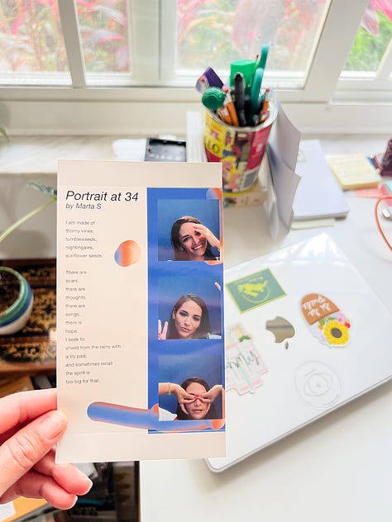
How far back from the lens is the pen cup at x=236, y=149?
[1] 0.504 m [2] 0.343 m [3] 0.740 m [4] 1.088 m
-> [4]
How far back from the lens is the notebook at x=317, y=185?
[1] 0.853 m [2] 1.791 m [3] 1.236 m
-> [3]
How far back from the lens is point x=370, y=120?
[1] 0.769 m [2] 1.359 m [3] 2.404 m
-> [2]
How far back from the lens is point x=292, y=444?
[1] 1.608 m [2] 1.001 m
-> [2]
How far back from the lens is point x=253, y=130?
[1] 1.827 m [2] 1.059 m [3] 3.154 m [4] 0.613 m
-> [2]
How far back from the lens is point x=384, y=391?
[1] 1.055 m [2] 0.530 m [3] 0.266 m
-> [1]
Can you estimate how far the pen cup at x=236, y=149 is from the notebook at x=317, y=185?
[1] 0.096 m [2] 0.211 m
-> [2]
